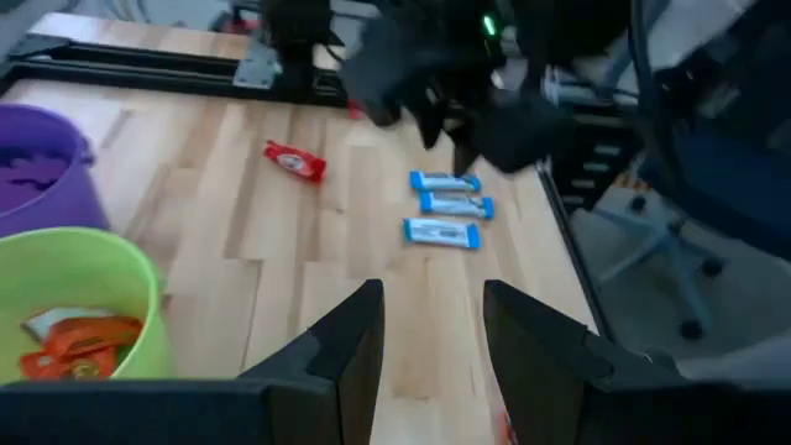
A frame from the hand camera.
In the left-right direction, the red candy at pixel (294, 160) is displaced from the claw by 143 mm left.
From the fingertips, the distance to the purple cup at pixel (37, 131) comes to 445 mm.
Along the tool axis, the red candy at pixel (294, 160) sits beyond the tool tip by 404 mm.
